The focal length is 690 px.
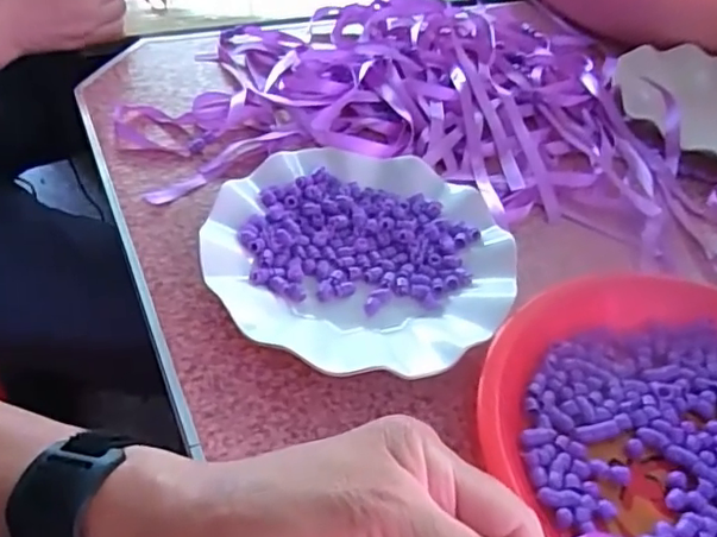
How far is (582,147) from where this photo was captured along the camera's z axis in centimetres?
54.3

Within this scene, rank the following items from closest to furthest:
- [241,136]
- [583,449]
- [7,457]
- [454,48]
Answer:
[7,457] → [583,449] → [241,136] → [454,48]

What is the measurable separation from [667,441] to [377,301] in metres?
0.167

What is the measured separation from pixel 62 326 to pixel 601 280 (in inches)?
18.86

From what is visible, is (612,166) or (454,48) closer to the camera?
(612,166)

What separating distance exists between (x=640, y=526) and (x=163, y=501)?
0.230 m

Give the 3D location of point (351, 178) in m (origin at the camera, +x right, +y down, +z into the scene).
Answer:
(-0.005, -0.060, 0.460)

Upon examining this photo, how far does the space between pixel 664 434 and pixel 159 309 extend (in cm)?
27.6

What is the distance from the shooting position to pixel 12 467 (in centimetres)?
24.9

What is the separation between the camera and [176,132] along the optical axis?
0.502 m

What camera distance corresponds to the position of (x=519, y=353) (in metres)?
0.375

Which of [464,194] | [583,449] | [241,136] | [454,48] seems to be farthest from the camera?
[454,48]

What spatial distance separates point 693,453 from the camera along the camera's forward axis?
35.1 centimetres

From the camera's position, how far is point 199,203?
1.472 feet

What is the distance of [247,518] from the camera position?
0.667ft

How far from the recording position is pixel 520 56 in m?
0.628

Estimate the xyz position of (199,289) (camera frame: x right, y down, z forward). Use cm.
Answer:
(-9.2, 1.2, 39.5)

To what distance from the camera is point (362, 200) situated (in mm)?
451

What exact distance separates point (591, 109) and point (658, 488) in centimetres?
34.4

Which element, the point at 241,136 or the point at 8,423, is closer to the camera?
the point at 8,423

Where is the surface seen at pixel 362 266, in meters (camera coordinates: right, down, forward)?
(0.002, -0.001, 0.415)

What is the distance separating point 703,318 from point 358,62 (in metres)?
0.332

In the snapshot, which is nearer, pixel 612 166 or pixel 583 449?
pixel 583 449
